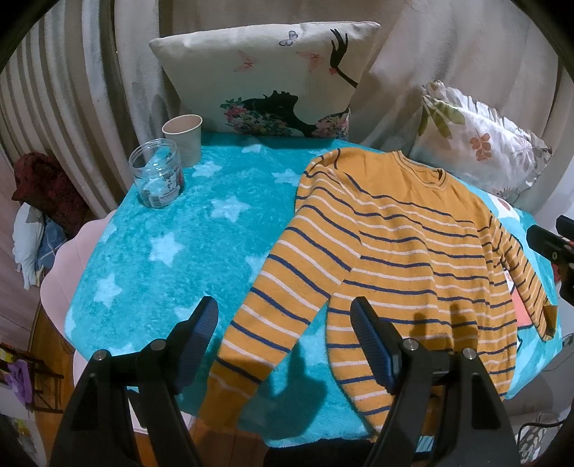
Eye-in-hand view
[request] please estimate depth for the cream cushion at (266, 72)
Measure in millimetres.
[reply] about 266 millimetres
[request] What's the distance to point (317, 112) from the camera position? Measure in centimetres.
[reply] about 34.9 centimetres
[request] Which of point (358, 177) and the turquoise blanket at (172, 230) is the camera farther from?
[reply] point (358, 177)
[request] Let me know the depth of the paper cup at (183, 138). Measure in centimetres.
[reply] about 31.3 centimetres
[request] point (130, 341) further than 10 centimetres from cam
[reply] yes
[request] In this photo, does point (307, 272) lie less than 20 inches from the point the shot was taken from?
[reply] yes
